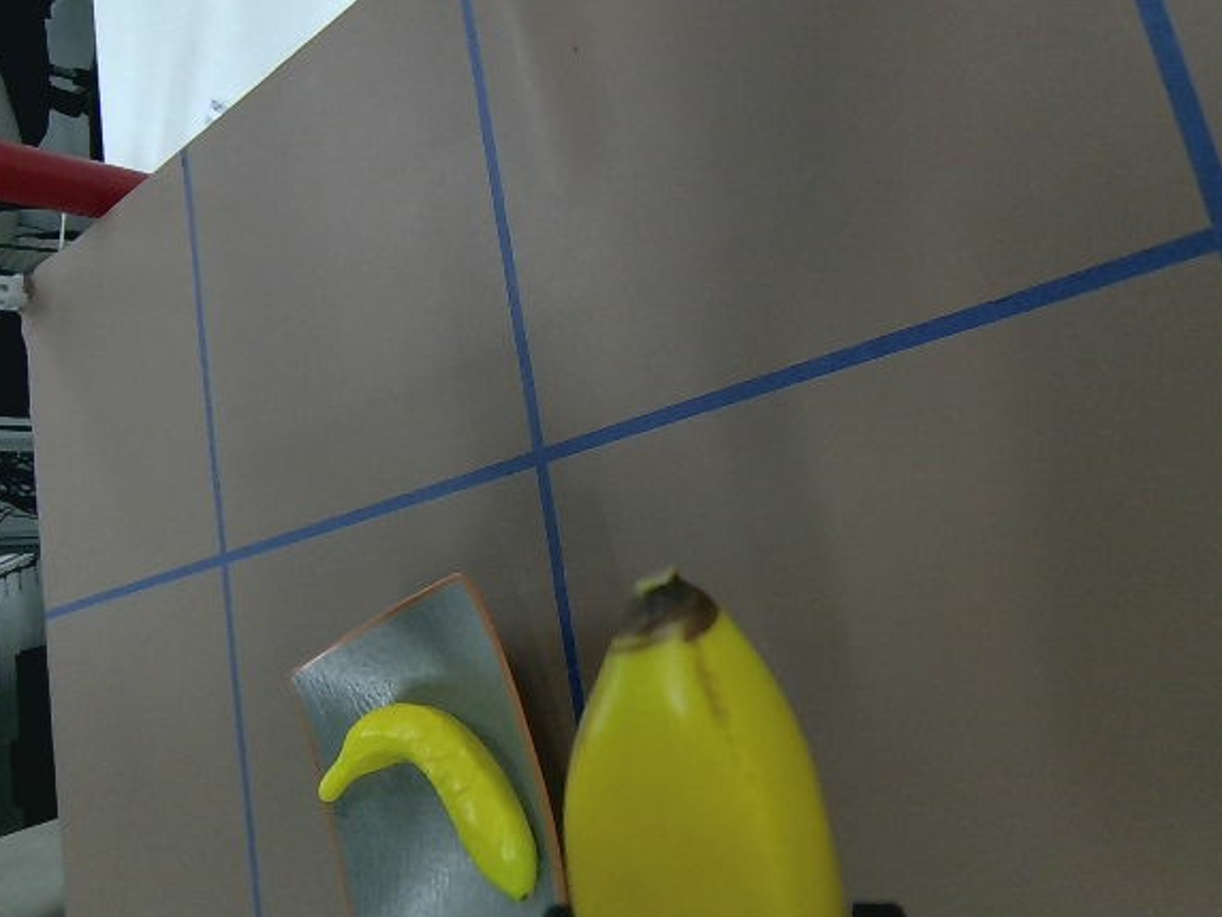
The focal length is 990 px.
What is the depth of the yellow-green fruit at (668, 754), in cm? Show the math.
Real span ≈ 3.3 cm
Edges: (573, 754), (808, 754)
Apparent span = 808 - 573 = 235 px
Depth = focal length * real span / apparent span = 990 * 3.3 / 235 = 13.9 cm
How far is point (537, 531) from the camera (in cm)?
64.4
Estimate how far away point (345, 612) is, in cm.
77.4
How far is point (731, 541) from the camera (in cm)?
55.1
